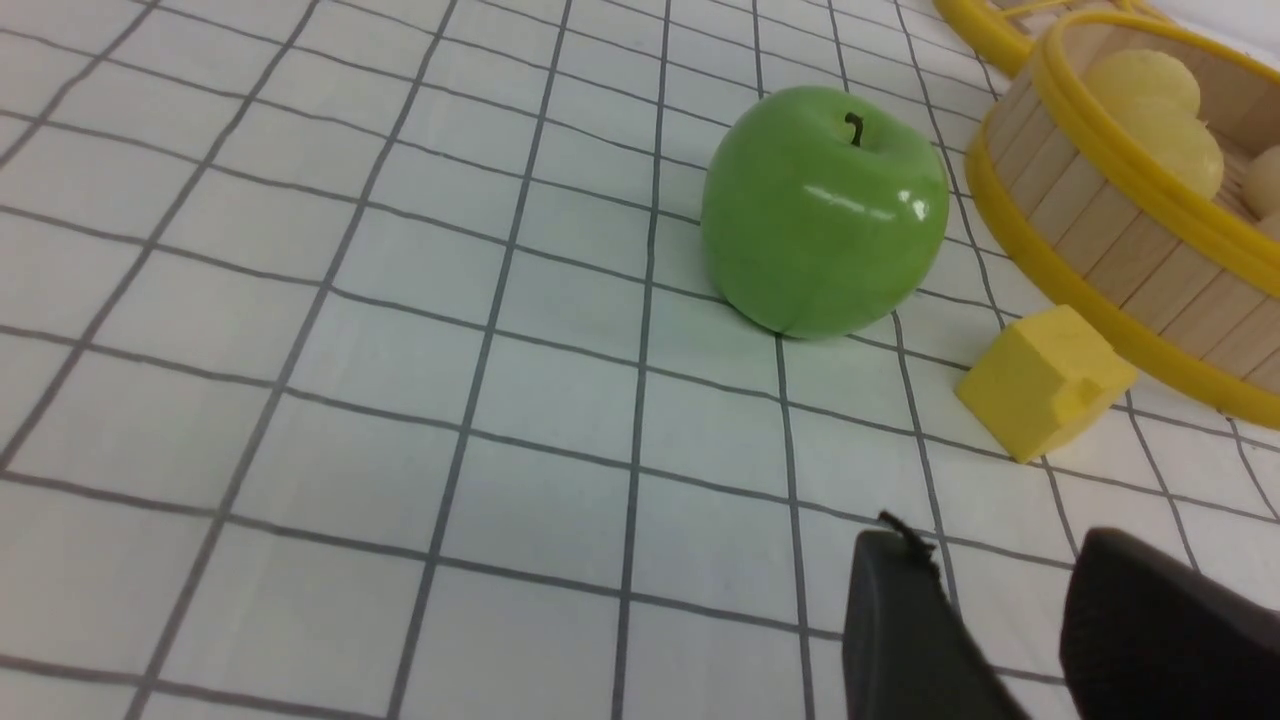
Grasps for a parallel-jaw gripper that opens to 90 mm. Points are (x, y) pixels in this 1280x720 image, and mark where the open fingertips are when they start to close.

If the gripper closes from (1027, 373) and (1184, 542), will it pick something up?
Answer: No

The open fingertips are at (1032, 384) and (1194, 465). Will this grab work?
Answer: No

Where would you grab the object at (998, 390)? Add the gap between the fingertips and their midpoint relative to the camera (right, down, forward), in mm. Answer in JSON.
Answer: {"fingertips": [[971, 329], [1079, 486]], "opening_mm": 69, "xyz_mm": [129, 11, 310]}

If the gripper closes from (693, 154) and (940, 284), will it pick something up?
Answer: Yes

